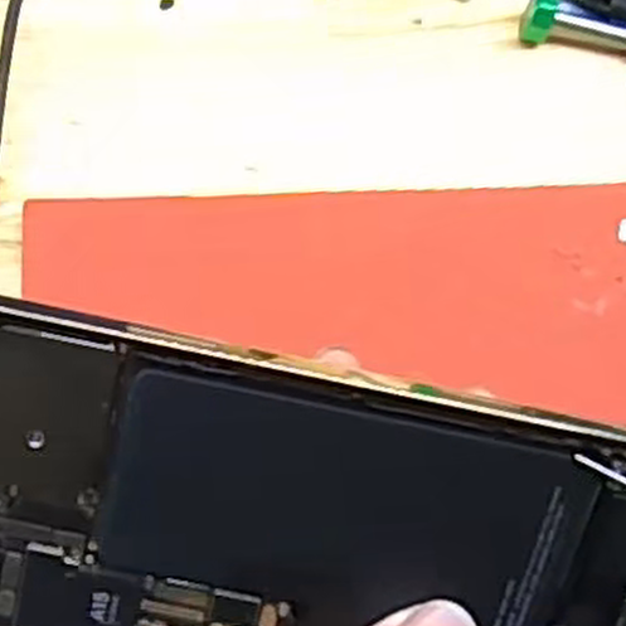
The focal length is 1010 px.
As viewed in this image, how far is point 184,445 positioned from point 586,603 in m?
0.085

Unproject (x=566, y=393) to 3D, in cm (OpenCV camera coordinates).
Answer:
(7.0, 2.2, 29.6)

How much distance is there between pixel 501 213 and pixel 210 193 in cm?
9.0

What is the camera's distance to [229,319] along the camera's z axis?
29.6 cm

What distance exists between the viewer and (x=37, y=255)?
0.294 m

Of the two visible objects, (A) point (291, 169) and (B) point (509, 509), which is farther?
(A) point (291, 169)

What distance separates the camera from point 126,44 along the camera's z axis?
33.4 cm

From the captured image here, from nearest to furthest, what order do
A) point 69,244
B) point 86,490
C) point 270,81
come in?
1. point 86,490
2. point 69,244
3. point 270,81

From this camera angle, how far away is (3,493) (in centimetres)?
18.9

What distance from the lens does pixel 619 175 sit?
13.03 inches

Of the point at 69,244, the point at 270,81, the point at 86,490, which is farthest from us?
the point at 270,81

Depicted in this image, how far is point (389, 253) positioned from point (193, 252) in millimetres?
60

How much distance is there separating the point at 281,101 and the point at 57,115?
7.4 centimetres

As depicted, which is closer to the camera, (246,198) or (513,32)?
(246,198)

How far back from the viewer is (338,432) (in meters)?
0.191

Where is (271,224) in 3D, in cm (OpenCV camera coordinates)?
(-1.3, -2.8, 31.5)

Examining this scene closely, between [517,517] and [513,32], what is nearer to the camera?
[517,517]

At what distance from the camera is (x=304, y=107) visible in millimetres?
335

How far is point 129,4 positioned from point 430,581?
228 mm

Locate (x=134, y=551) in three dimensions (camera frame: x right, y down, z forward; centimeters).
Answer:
(-3.5, 4.6, 19.6)

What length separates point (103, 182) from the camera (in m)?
0.311

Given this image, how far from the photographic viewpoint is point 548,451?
0.193 meters

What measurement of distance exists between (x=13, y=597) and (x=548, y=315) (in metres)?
0.176
